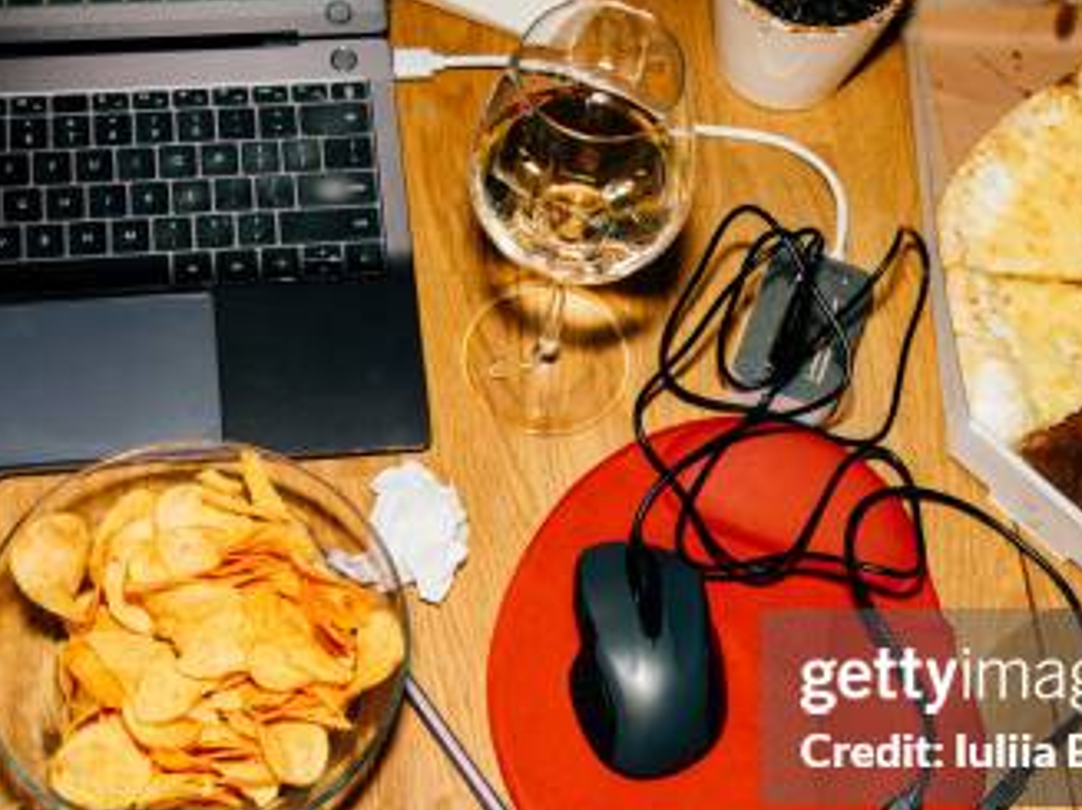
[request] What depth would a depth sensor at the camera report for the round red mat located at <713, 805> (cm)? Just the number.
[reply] 86.0
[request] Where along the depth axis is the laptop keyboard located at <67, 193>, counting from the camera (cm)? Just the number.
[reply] 90.2
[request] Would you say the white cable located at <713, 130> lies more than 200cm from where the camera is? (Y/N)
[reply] N.
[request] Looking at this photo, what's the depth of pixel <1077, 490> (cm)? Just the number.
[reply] 91.7
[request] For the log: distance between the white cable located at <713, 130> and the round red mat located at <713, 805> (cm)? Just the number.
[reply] 30.7
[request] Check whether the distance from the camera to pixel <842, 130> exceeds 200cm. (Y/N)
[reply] N.
